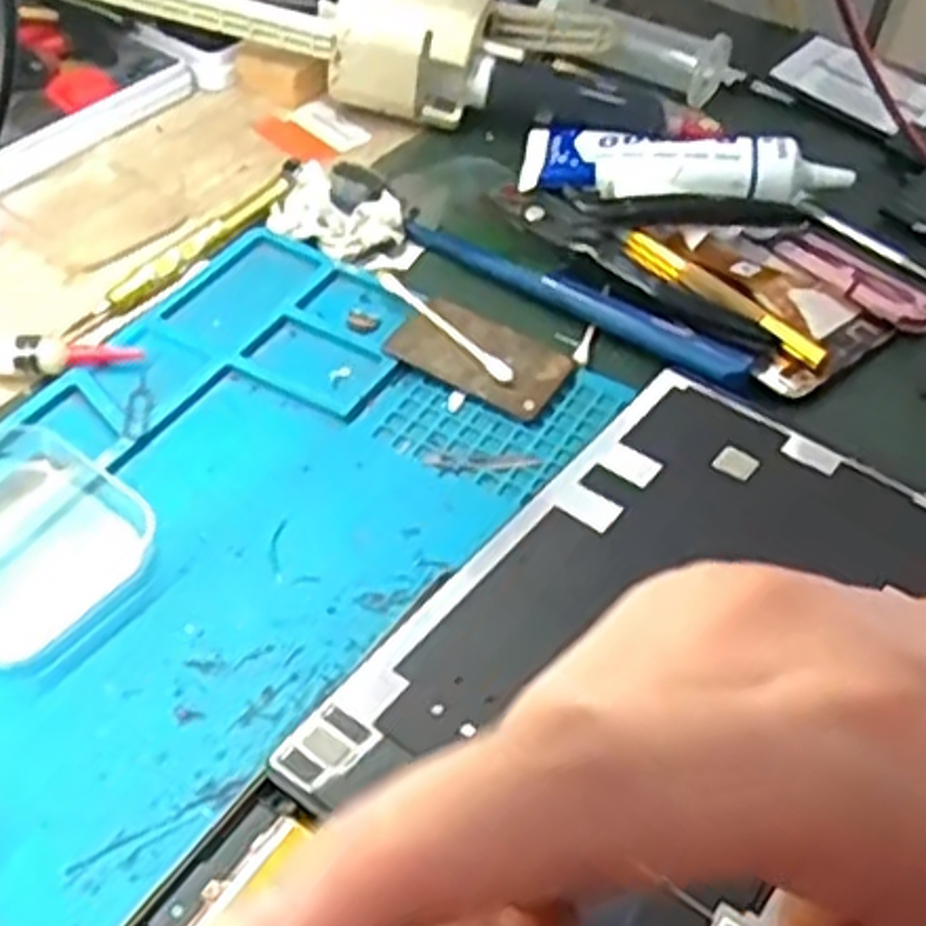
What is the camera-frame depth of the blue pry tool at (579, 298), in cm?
45.3
